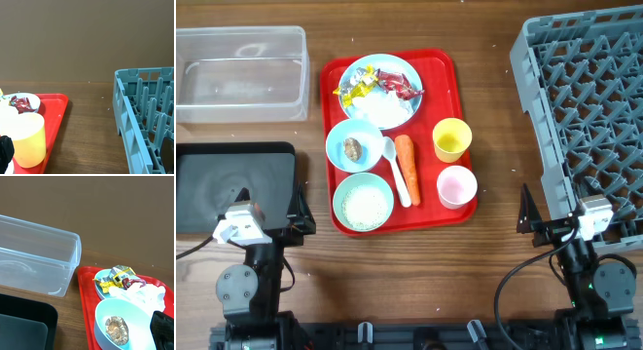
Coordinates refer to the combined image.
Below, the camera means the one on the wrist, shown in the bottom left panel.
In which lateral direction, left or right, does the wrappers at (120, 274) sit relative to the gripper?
Right.
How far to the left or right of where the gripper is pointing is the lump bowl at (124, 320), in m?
Right: 0.09 meters.
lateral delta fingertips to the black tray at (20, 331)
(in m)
Left: 0.09 meters.
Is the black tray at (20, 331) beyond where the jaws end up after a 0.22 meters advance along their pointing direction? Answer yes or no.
No.
